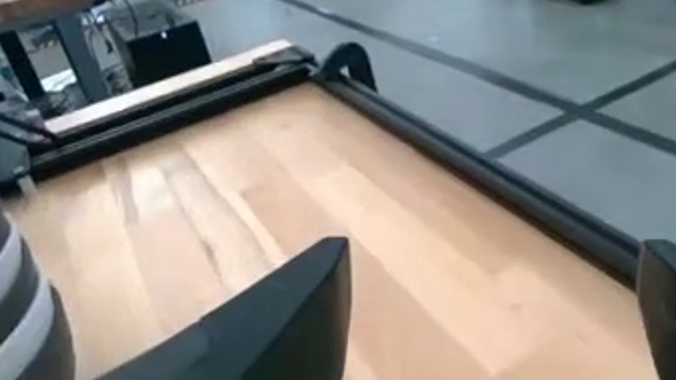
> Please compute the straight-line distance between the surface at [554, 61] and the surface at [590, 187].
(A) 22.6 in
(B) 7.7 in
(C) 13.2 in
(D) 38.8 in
D
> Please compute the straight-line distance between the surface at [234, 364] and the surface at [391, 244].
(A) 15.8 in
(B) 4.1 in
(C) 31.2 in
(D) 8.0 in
A
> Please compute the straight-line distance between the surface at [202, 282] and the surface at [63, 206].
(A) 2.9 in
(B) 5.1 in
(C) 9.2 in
C
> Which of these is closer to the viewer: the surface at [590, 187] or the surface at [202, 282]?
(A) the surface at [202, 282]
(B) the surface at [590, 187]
A
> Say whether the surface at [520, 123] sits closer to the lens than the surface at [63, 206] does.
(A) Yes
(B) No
B
